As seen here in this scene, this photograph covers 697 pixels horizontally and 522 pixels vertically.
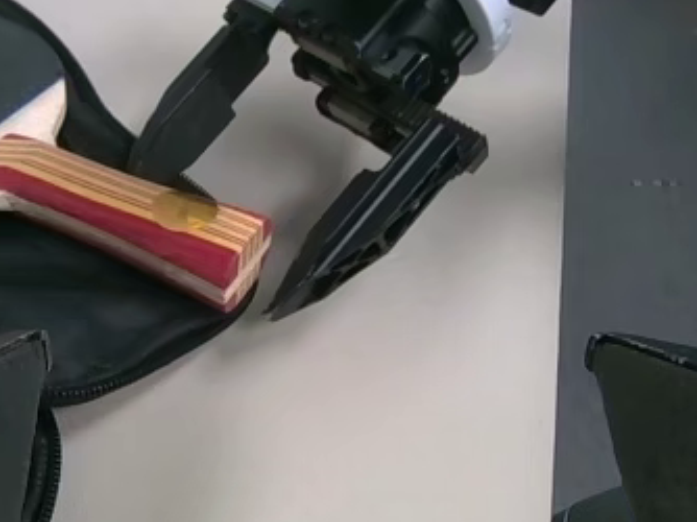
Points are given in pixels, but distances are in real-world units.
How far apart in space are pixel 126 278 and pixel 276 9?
0.319 ft

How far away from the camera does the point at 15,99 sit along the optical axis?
287mm

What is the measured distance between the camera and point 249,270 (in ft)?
0.842

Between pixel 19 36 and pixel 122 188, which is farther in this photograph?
pixel 19 36

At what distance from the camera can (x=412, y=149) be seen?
0.242 metres

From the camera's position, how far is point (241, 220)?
0.826ft

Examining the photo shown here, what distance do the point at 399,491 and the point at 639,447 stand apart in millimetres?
151

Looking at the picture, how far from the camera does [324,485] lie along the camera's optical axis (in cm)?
23.4

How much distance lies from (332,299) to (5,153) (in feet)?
0.391

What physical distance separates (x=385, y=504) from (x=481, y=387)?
2.22 inches

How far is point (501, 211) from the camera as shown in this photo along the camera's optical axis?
1.084ft

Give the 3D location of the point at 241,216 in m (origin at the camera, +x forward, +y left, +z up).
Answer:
(0.254, 0.034, 0.014)

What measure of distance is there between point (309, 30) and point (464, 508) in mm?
148

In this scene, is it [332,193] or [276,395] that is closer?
[276,395]

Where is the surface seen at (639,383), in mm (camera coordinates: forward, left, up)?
(98, -33, -14)

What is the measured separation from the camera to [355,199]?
24.1 centimetres

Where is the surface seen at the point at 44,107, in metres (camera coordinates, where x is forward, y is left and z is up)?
(0.287, 0.109, 0.055)

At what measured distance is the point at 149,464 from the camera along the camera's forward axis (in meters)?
0.226

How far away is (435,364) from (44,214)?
13.4 centimetres

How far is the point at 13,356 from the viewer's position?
88 millimetres
